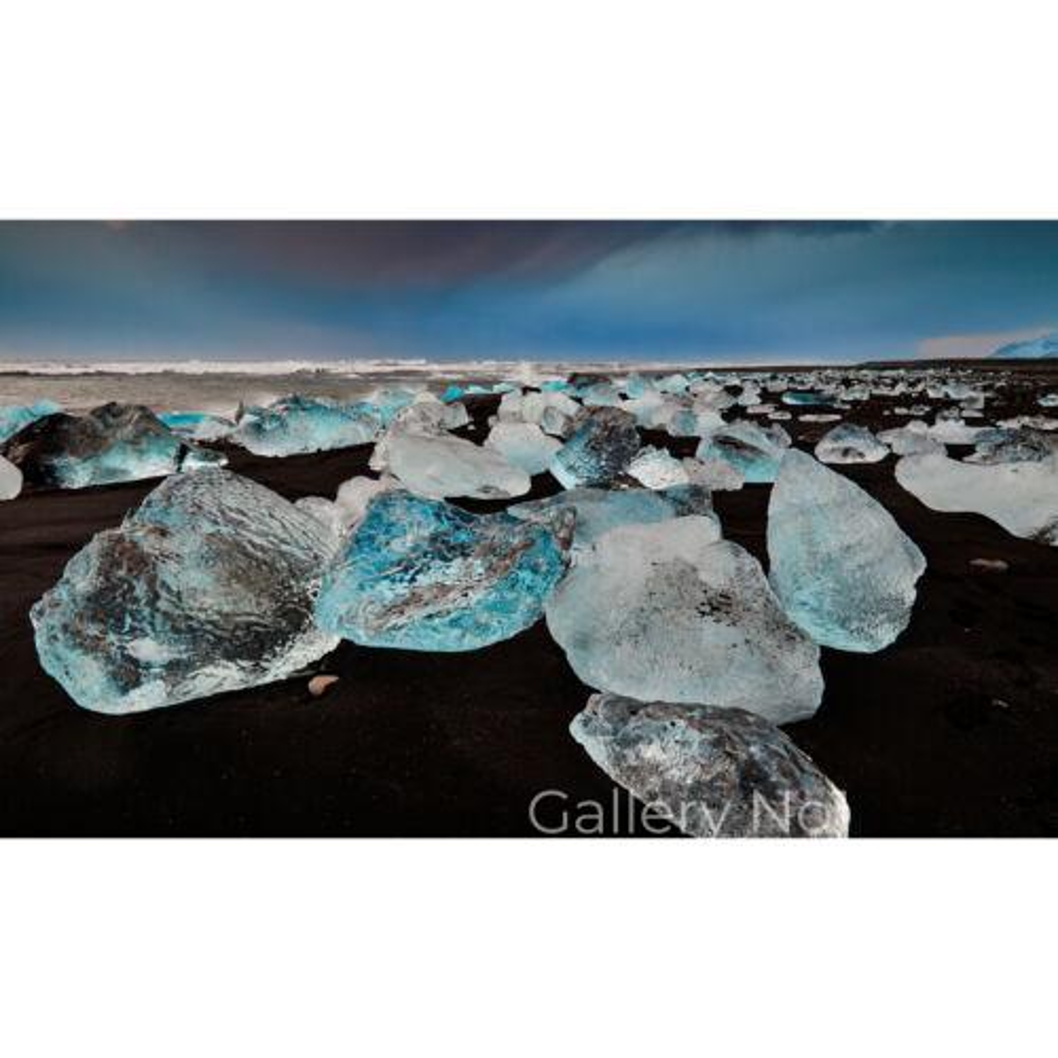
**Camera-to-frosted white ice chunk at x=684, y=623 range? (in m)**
approx. 1.58 m

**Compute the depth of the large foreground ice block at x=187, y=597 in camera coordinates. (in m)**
approx. 1.58 m

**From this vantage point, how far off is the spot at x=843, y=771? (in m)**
approx. 1.37 m

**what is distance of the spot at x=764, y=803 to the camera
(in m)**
approx. 1.26 m

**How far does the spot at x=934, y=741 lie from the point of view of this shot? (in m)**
approx. 1.44 m

